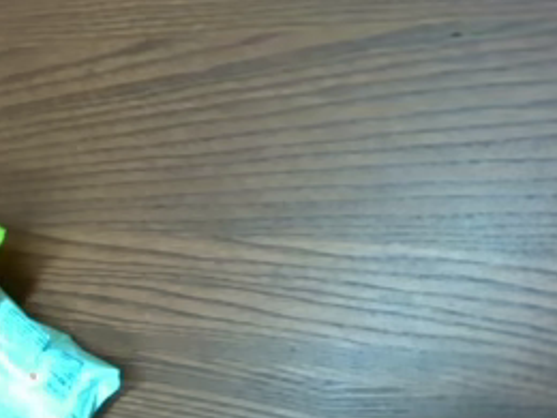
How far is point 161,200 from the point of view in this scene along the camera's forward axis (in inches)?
15.99

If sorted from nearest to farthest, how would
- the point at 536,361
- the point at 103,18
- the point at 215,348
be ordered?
1. the point at 536,361
2. the point at 215,348
3. the point at 103,18

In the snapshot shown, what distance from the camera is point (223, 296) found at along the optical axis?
386mm

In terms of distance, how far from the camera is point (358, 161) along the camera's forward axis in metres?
0.383

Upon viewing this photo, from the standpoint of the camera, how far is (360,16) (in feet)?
1.308

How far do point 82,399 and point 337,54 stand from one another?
9.33 inches

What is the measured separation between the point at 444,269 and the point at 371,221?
44 mm

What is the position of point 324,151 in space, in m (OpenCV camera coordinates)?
(0.024, -0.031, 0.389)

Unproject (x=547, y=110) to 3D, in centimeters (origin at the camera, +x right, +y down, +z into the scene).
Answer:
(13.3, -4.9, 36.5)

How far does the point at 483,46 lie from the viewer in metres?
0.379

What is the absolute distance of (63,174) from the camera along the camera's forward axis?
42.6cm

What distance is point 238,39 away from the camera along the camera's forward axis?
16.29 inches

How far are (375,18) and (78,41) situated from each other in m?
0.187

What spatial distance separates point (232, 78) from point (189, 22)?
0.047 metres

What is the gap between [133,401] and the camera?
0.387m

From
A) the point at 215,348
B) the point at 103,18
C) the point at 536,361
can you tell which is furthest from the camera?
the point at 103,18

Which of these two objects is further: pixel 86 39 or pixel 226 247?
pixel 86 39

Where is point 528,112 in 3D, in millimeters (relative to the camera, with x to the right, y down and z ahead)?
(125, -48, 367)

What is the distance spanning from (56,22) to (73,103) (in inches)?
2.33

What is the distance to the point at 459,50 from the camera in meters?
0.382

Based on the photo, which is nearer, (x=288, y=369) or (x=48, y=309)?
(x=288, y=369)

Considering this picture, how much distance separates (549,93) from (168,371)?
0.815 ft

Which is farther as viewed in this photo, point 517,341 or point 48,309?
point 48,309
